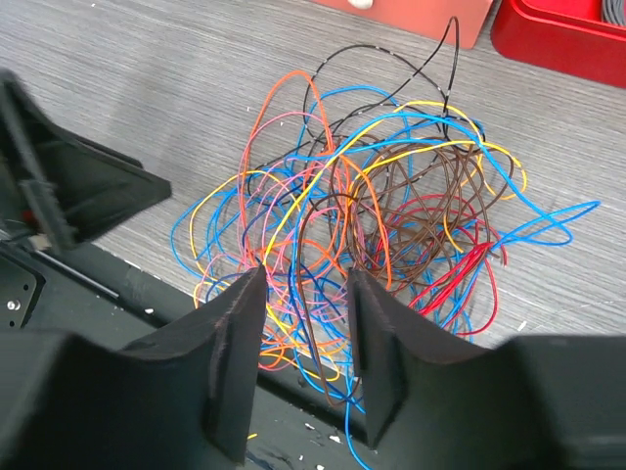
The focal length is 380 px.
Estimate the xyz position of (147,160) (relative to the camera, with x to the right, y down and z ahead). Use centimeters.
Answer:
(-15.8, -7.0, 36.0)

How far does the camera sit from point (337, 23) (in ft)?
1.060

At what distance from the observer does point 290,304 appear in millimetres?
323

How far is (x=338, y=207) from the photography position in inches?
12.12

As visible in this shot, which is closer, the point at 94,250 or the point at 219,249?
the point at 219,249

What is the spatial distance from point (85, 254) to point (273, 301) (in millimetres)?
209

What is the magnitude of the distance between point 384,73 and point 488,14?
89 millimetres

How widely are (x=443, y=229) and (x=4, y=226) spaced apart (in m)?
0.279

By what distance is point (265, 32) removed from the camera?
33.7 cm

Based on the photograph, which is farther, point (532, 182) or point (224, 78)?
point (224, 78)

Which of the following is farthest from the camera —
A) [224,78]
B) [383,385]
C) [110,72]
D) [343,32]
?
[110,72]

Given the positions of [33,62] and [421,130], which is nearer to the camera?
[421,130]

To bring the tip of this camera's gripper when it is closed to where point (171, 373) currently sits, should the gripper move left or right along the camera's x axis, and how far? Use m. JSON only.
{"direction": "left", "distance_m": 0.016}

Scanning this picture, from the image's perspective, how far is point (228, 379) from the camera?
0.082m

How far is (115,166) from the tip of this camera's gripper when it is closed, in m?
0.166

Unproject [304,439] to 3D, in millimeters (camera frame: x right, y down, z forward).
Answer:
(-8, 171, 319)

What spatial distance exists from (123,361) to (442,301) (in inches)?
10.35

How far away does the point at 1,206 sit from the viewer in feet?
0.662

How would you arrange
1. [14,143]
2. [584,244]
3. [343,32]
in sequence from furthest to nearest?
1. [343,32]
2. [584,244]
3. [14,143]

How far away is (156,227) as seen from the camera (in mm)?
355

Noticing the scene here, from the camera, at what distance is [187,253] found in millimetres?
348

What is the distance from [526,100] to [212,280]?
29.4 cm

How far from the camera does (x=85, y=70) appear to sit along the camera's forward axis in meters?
0.379

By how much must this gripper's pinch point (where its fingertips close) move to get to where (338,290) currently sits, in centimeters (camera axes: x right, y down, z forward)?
(2.3, 2.7, 16.2)

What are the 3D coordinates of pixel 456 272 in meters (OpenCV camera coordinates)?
(0.107, 0.029, 0.289)

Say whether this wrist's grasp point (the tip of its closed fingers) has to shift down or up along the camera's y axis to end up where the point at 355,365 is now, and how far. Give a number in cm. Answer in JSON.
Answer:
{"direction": "down", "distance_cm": 2.7}

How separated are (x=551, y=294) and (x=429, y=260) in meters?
0.093
